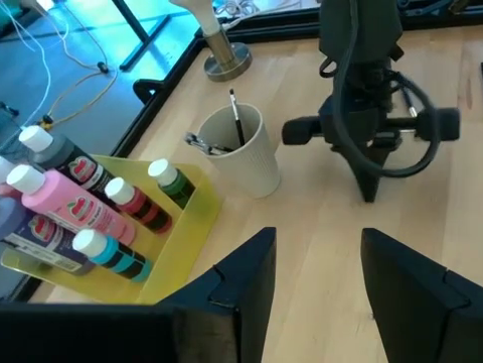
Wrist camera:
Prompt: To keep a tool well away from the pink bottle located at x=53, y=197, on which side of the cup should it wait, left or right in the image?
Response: Right

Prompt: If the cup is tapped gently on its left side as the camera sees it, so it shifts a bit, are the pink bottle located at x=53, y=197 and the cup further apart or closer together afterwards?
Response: Further apart

